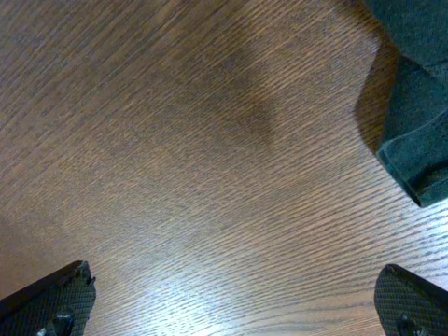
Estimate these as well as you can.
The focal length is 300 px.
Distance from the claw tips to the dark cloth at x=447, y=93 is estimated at 99 mm.
